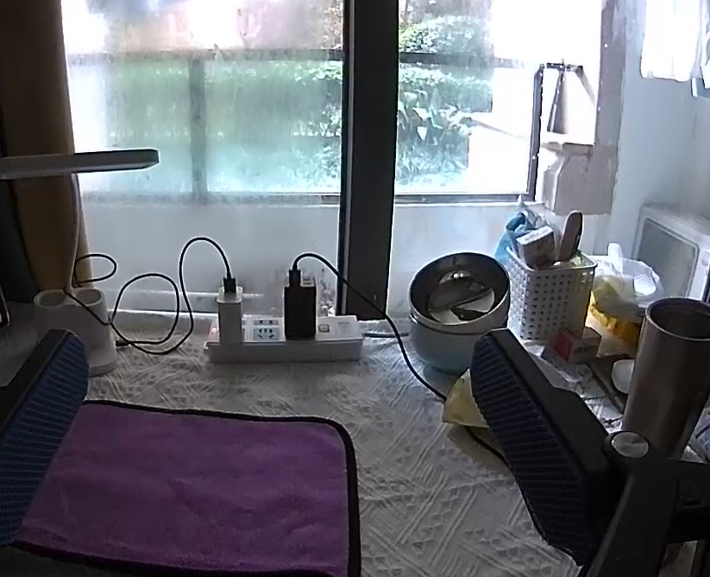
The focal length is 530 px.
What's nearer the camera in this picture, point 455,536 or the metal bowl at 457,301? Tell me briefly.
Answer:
Point 455,536 is the nearer one.
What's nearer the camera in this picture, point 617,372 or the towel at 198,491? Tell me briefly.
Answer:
The towel at 198,491 is the nearer one.
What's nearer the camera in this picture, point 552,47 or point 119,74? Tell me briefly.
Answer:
Point 119,74 is the nearer one.
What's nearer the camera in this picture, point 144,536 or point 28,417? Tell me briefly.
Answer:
Point 28,417 is the nearer one.
